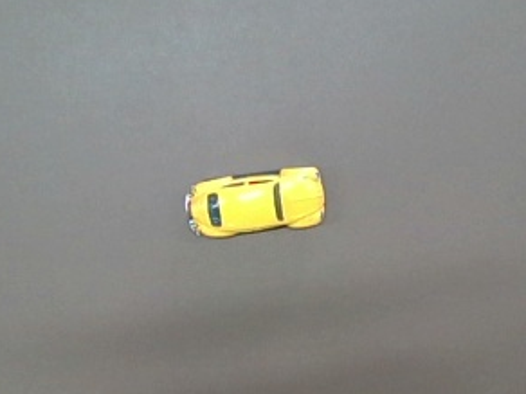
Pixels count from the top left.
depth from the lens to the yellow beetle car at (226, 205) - 539 millimeters.
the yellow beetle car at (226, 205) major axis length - 109 millimeters.
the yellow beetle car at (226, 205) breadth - 45 millimeters.
